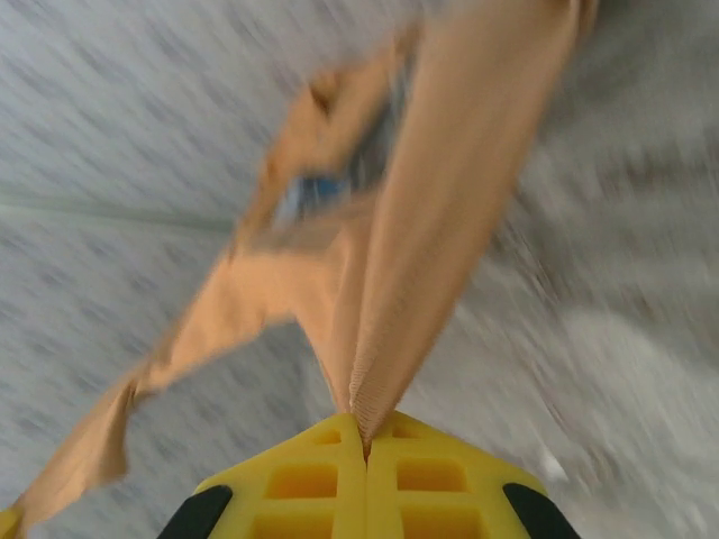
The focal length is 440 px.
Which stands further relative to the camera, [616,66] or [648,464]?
[616,66]

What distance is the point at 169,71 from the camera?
500 millimetres

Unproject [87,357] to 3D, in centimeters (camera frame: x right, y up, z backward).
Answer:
(-45.2, -14.5, -71.7)

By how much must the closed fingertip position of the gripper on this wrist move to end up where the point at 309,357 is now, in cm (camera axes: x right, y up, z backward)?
(-9.6, -12.6, -71.6)

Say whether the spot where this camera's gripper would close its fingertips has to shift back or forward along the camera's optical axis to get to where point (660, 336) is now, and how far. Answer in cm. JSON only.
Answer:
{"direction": "forward", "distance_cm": 20.2}

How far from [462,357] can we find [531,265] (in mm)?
127

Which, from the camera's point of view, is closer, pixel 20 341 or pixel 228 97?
pixel 228 97

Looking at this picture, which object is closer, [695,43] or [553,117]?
[695,43]

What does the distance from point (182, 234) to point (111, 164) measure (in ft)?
0.696

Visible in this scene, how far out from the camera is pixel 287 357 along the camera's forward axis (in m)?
0.888

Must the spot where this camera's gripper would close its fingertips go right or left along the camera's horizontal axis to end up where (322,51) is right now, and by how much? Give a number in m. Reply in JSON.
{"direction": "left", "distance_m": 0.044}

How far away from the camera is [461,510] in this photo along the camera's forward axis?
5.9cm

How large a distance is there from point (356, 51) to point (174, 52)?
0.655 feet

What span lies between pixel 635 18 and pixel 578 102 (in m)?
0.067

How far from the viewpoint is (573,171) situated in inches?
14.33

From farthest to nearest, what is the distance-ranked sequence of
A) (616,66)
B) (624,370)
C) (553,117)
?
(553,117), (616,66), (624,370)

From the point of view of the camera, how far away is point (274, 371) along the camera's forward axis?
2.845 feet

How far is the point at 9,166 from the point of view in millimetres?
650

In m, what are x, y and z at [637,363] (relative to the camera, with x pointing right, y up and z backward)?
(0.196, -0.066, -0.307)

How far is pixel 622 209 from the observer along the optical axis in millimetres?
326

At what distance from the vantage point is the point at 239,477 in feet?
0.219

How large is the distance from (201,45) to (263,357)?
57.3 centimetres

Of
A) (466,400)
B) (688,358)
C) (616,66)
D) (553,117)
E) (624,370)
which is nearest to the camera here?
(688,358)

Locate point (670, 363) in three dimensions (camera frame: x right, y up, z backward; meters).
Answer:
(0.206, -0.062, -0.289)

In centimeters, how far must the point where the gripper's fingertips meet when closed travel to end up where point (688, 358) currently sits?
28.2

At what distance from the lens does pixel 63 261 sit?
2.436ft

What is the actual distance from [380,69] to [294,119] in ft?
0.439
